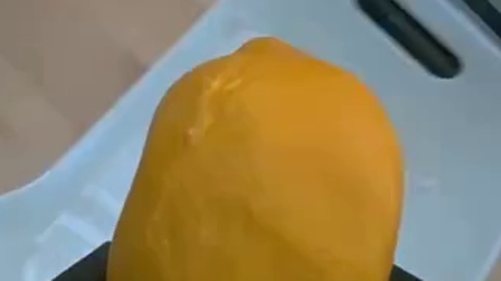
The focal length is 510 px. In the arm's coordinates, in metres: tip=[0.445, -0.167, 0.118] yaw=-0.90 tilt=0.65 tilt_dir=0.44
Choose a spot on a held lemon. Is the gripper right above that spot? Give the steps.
Held lemon: at (258, 233)
Going straight down, the gripper lands at: (245, 265)
Error right in the image ~ -0.009 m (measured parallel to the ground, though from here the point appears right of the landing spot)
Error up in the image ~ 0.000 m
Image right, in the arm's axes = (cos(yaw), sin(yaw)) = (cos(-0.90), sin(-0.90)) = (0.622, -0.783)
Image up, in the arm's axes = (-sin(yaw), cos(yaw)) = (0.783, 0.622)
Move = error right * image right + error up * image up = -0.009 * (0.622, -0.783) + 0.000 * (0.783, 0.622) = (-0.006, 0.007) m
Goal = tip + move = (0.445, -0.167) + (-0.006, 0.007) = (0.439, -0.160) m
Distance to move = sqrt((-0.006)**2 + 0.007**2) = 0.009 m
Lined up (within 0.02 m)? 0.009 < 0.02, so yes
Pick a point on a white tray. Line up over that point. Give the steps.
White tray: at (458, 131)
Going straight down, the gripper lands at: (245, 265)
Error right in the image ~ 0.126 m
Error up in the image ~ 0.072 m
Image right, in the arm's axes = (cos(yaw), sin(yaw)) = (cos(-0.90), sin(-0.90)) = (0.622, -0.783)
Image up, in the arm's axes = (-sin(yaw), cos(yaw)) = (0.783, 0.622)
Move = error right * image right + error up * image up = 0.126 * (0.622, -0.783) + 0.072 * (0.783, 0.622) = (0.135, -0.054) m
Goal = tip + move = (0.445, -0.167) + (0.135, -0.054) = (0.580, -0.221) m
Distance to move = sqrt(0.135**2 + (-0.054)**2) = 0.145 m
Lined up to begin with (within 0.02 m)? 0.145 >= 0.02, so no
